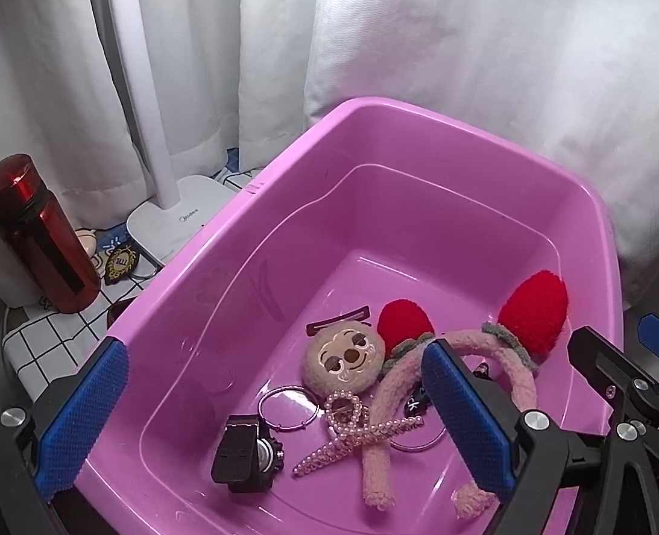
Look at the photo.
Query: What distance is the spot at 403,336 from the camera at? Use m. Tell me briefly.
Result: Close to 0.330 meters.
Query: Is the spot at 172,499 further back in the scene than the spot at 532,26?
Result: Nope.
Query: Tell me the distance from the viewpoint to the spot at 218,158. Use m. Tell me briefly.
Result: It's roughly 0.487 meters from the lens.
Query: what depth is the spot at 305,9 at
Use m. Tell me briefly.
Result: Looks like 0.314 meters.
